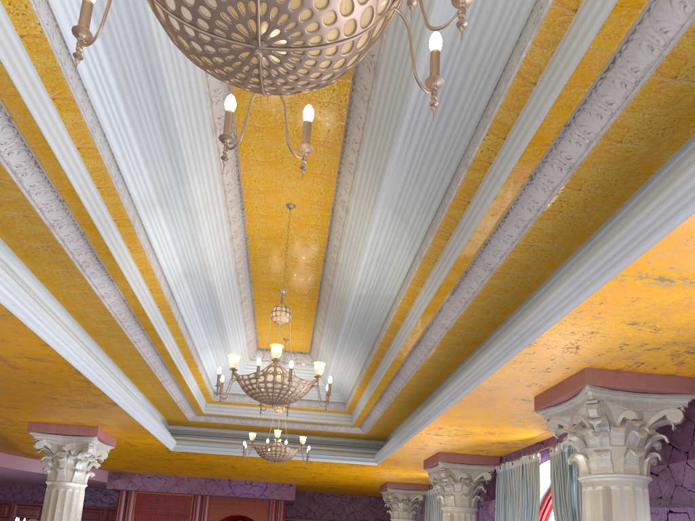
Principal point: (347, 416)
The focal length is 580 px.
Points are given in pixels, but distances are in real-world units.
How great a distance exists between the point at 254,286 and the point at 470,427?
3416 millimetres

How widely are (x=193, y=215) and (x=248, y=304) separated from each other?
2905mm

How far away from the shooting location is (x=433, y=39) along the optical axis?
1739mm

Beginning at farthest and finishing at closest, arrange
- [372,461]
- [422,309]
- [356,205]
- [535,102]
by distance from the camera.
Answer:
1. [372,461]
2. [422,309]
3. [356,205]
4. [535,102]

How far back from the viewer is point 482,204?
3.98m

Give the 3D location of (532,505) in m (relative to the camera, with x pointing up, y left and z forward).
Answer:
(-1.24, -2.60, 8.16)

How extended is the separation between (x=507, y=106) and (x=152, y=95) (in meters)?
2.29

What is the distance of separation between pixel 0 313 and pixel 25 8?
2351 millimetres

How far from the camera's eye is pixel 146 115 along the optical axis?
4.01m

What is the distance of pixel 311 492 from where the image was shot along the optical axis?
1817 centimetres

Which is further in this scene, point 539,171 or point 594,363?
point 594,363

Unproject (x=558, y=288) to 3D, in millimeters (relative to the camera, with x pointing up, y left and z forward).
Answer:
(859, -1417, 3896)

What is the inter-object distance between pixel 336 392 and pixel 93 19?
788 cm

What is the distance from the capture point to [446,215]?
4410mm

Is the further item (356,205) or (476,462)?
(476,462)

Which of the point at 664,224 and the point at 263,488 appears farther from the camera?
the point at 263,488

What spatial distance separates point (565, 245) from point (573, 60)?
1556mm

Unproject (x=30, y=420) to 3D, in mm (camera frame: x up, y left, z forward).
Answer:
(-65, 4870, 8921)

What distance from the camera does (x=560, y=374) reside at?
5.24 meters

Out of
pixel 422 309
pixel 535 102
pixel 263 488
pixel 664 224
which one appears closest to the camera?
pixel 664 224

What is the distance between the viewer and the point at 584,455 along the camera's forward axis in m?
5.34

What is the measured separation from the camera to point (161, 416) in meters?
10.8

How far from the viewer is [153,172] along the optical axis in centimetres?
461
